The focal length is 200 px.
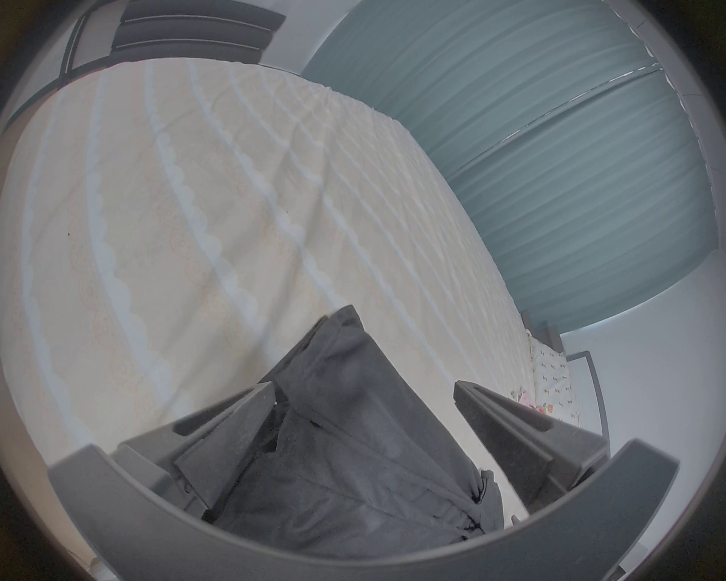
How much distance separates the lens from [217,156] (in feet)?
0.496

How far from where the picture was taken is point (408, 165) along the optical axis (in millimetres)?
570

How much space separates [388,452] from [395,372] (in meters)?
0.081

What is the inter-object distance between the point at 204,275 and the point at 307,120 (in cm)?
35.1

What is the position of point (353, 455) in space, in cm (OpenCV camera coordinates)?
(-0.7, 13.3, 12.9)

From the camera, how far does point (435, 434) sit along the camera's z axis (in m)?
0.193

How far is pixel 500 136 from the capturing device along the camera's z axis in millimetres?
899

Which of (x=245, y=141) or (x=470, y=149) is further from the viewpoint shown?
(x=470, y=149)

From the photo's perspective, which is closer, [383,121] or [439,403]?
[439,403]

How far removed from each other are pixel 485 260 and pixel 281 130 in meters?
0.920

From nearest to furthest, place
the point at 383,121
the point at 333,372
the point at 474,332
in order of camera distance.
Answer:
the point at 333,372 < the point at 474,332 < the point at 383,121

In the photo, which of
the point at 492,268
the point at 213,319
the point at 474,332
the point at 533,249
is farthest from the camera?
the point at 533,249

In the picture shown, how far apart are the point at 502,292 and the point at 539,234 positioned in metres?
0.721

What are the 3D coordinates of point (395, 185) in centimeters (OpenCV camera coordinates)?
(7.4, -23.7, 40.8)

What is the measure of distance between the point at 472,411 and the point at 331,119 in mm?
533

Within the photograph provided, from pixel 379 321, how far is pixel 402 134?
0.986 meters

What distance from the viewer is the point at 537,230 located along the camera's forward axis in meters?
1.076

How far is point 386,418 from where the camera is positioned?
16.2 centimetres

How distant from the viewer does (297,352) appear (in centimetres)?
14.4

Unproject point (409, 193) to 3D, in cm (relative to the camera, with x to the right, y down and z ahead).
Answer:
(11.5, -23.9, 44.7)

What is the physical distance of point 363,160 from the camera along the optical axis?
14.15 inches

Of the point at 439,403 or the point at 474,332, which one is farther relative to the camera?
the point at 474,332

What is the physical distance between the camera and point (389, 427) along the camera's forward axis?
0.160 metres
